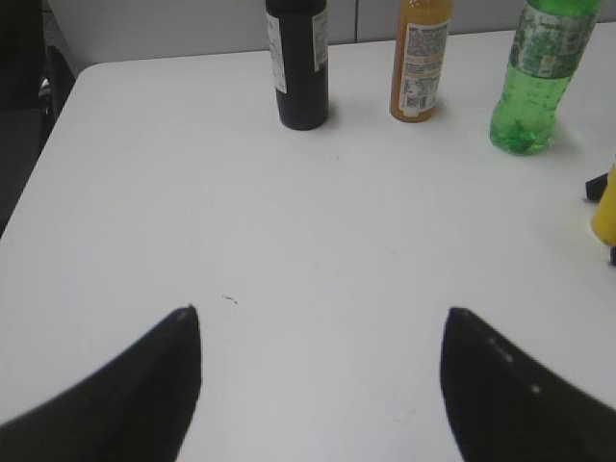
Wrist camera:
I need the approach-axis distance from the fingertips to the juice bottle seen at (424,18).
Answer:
0.38 metres
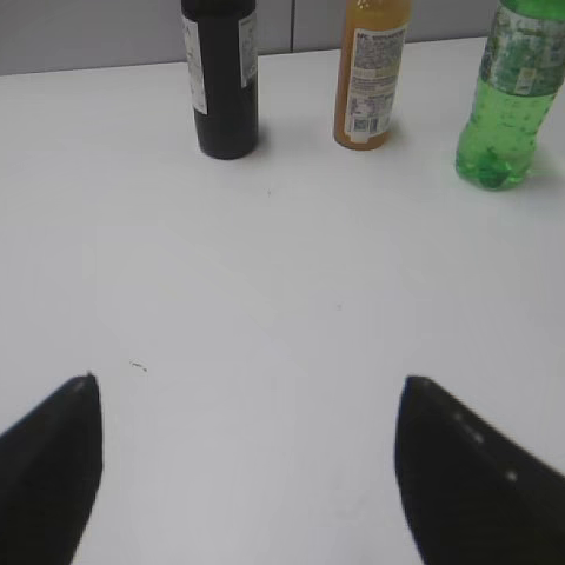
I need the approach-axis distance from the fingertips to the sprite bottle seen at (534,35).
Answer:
0.31 metres
